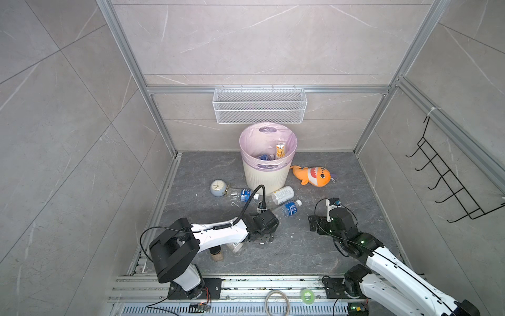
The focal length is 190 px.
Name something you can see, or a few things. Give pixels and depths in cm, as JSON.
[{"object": "green tape roll", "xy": [302, 292], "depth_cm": 74.4}]
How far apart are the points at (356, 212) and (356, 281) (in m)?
0.395
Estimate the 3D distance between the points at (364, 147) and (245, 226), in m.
0.992
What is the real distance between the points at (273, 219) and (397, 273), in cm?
36.5
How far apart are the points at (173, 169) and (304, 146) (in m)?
0.834
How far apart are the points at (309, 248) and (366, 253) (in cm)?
34.3
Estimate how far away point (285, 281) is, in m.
0.778
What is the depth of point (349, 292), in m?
0.717
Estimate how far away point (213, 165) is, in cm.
116.3
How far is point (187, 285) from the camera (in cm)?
60.5
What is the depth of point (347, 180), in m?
1.096
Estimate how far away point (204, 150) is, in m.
1.257
